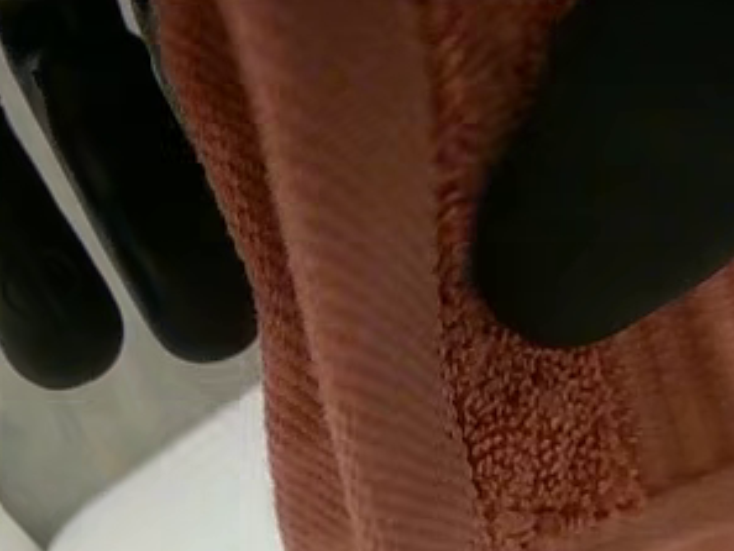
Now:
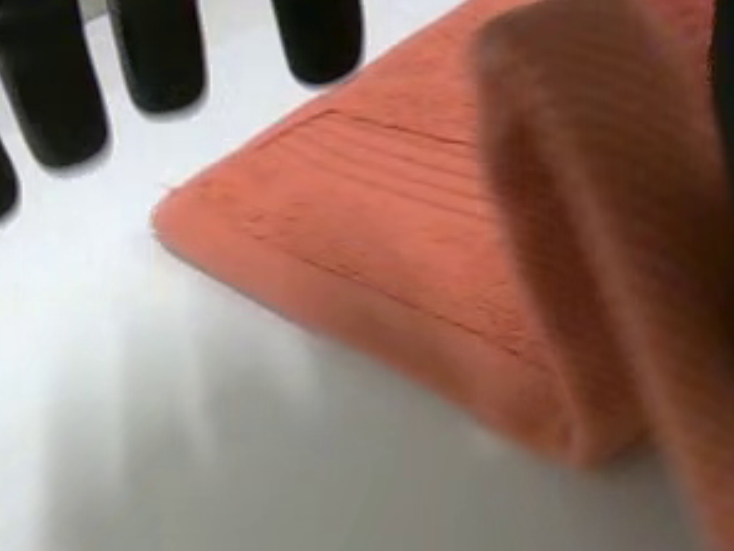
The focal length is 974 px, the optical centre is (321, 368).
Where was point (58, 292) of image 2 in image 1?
out of view
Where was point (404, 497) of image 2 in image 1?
out of view
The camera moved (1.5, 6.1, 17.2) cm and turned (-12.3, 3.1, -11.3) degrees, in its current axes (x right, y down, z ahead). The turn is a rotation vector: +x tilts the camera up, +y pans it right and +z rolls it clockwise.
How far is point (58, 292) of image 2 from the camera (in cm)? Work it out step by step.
In image 1: out of view, so can't triangulate
Depth by eye ≈ 30.4 cm
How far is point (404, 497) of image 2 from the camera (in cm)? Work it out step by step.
In image 1: out of view, so can't triangulate
Depth by eye ≈ 18.3 cm
